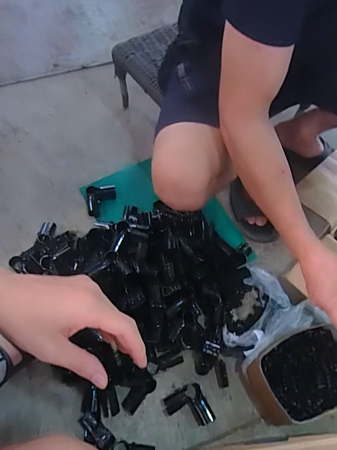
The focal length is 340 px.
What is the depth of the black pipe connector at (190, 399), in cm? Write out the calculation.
Opposite edges: (183, 385), (203, 426)
Actual size ≈ 9.5 cm
Size in the image = √((203 - 183)² + (426 - 385)²) = 46 px
Distance = focal length · actual size / size in the image = 340 · 9.5 / 46 = 70.2 cm
